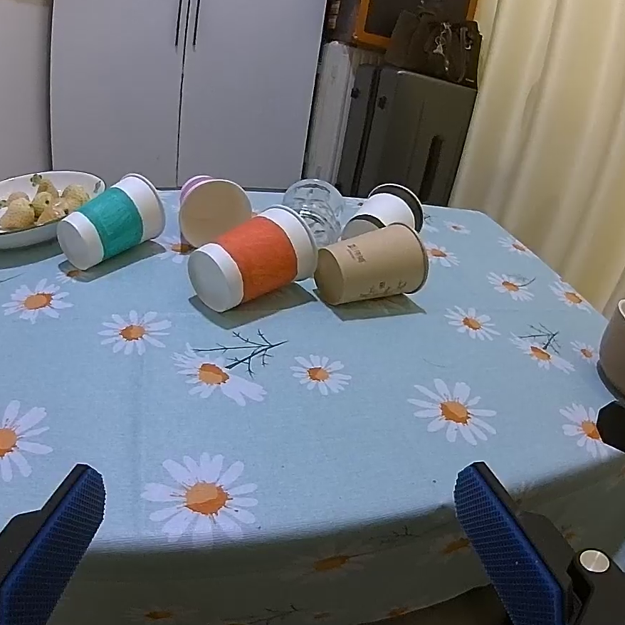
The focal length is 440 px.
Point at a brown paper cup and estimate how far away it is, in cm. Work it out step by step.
Position in the image: (381, 263)
Edge pixels: (365, 233), (376, 297)
Size in the image = √((376 − 365)² + (297 − 233)²) = 65 px
Physical size ≈ 5.8 cm
Depth = focal length × physical size / size in the image = 440 × 5.8 / 65 = 39.3 cm
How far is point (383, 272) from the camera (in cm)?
37.0
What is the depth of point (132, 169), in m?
1.553
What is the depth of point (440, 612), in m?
0.564
